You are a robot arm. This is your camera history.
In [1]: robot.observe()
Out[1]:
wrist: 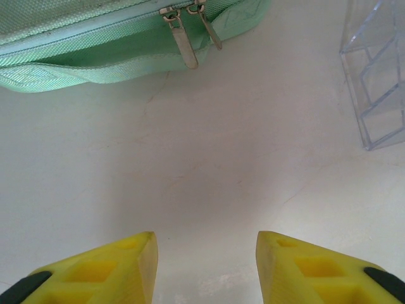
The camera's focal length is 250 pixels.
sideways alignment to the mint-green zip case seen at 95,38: Left: 6.6 centimeters.
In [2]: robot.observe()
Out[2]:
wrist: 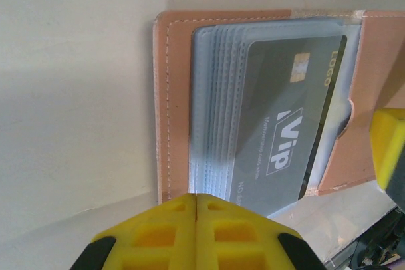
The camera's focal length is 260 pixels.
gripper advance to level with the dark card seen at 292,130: 2.3 centimeters.
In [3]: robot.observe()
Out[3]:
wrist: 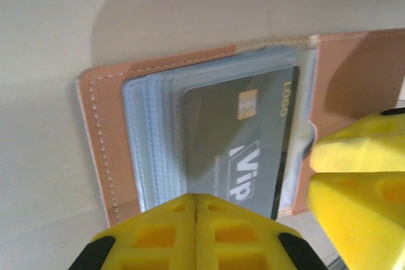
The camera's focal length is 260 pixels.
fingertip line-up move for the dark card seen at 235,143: Right: 1.5 centimeters, then up: 1.6 centimeters.
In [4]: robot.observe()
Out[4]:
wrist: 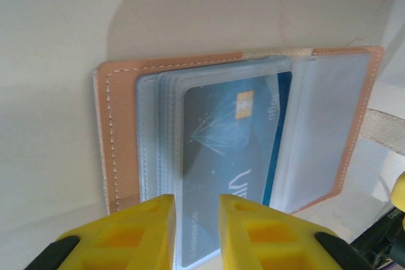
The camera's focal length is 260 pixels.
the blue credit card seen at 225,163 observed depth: 10.8 centimeters.
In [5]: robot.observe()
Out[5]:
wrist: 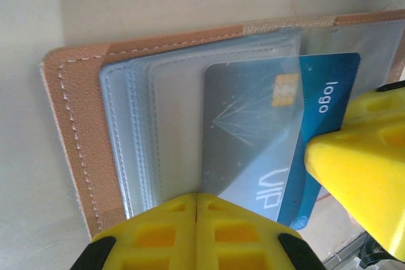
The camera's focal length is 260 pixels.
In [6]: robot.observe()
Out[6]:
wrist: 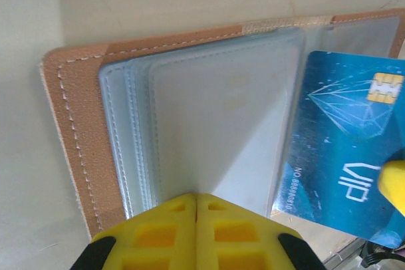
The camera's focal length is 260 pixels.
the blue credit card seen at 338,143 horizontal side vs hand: Right.
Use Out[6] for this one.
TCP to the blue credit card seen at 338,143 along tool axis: 2.1 centimeters.
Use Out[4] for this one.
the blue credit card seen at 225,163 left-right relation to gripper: Right.
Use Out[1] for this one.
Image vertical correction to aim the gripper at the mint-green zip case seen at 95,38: Up.
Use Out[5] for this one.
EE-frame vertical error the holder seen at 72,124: Up: 3.9 centimeters.
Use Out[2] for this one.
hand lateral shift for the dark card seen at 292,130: Right: 3.9 centimeters.
